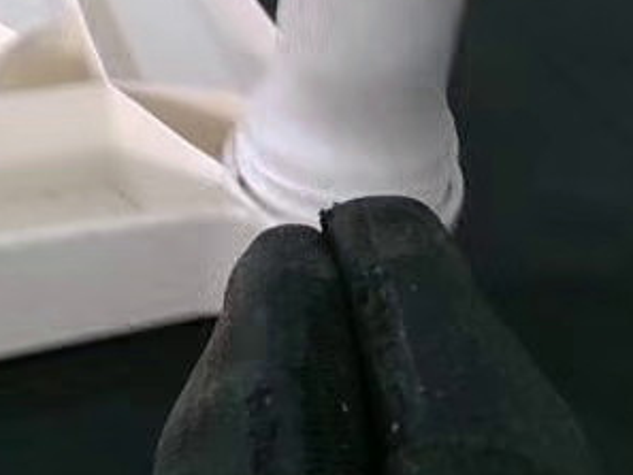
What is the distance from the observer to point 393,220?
8.7cm

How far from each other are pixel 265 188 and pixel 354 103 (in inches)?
1.18

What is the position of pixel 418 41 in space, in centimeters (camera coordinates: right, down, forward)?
(2.1, -4.0, 17.4)

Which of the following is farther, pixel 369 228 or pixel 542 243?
pixel 542 243

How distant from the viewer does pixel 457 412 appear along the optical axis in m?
0.06

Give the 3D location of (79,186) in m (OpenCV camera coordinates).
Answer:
(-0.062, -0.013, 0.226)

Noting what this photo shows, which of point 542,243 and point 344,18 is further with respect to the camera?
point 542,243

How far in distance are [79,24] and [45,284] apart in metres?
0.09

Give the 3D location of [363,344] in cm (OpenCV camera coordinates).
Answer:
(0.4, 0.9, 7.4)

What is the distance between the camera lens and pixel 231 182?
0.20m

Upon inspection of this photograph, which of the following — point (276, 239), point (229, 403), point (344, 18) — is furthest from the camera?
point (344, 18)

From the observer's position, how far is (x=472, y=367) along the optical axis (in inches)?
2.66

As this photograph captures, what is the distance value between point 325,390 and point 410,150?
0.432 ft

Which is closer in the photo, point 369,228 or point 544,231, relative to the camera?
point 369,228

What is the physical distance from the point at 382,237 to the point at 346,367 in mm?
17

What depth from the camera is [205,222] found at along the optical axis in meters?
0.19

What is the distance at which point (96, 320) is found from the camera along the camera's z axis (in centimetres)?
19.2

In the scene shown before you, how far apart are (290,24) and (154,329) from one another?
0.08 m

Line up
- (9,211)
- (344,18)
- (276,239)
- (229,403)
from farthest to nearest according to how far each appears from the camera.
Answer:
(9,211), (344,18), (276,239), (229,403)

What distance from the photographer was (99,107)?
215mm

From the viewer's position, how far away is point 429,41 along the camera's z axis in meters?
0.18

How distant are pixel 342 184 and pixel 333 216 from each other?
99 mm

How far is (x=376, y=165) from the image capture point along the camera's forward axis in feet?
0.63
